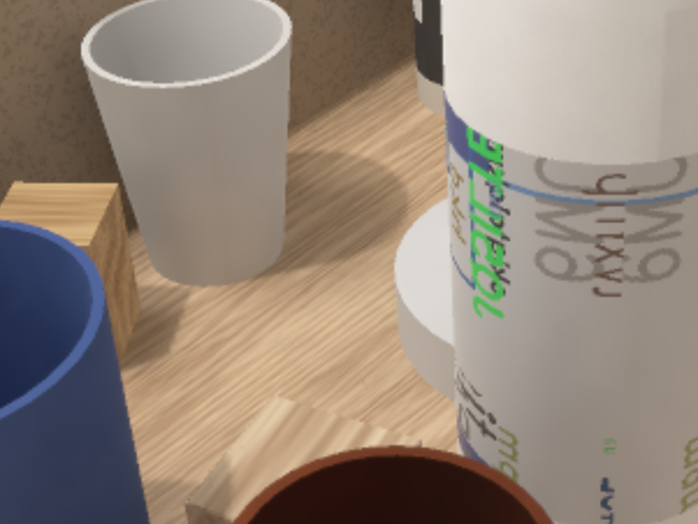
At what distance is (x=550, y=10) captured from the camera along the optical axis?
297mm

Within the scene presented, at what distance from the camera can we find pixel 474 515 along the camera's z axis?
31.9 cm

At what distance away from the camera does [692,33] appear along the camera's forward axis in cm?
29.7

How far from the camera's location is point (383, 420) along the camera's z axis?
0.475m

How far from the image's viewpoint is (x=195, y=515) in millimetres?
385

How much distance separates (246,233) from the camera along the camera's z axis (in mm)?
529

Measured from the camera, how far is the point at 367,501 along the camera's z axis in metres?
0.324
